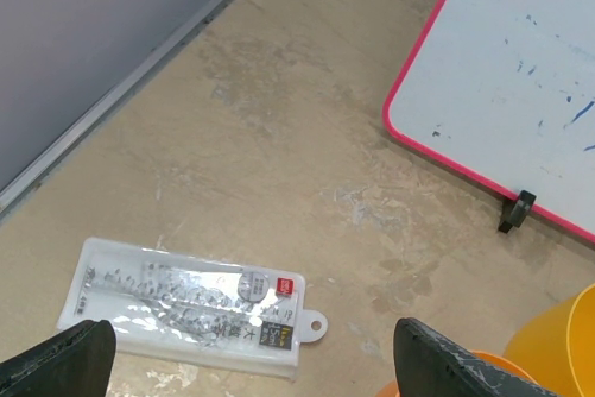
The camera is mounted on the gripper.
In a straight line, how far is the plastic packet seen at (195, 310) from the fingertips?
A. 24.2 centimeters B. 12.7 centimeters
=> A
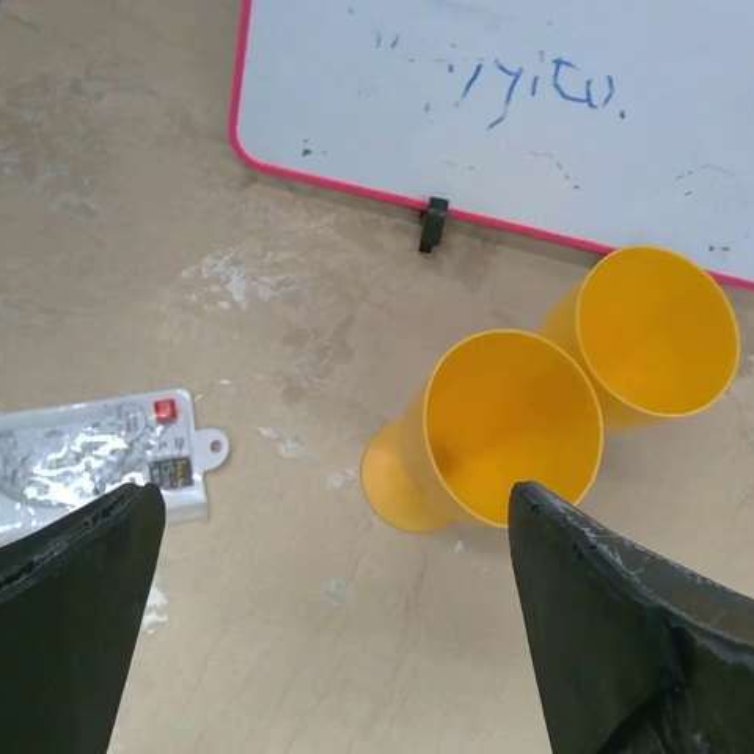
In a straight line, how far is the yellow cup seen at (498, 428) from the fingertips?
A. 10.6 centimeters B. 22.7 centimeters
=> B
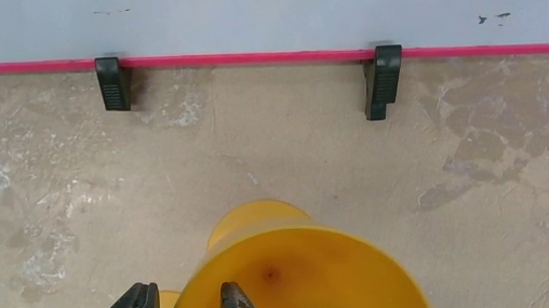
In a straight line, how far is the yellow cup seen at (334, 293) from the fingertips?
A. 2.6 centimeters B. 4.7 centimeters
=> B
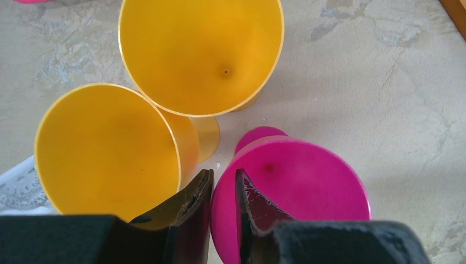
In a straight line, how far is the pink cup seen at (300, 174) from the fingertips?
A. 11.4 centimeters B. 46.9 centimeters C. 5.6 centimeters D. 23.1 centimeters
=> C
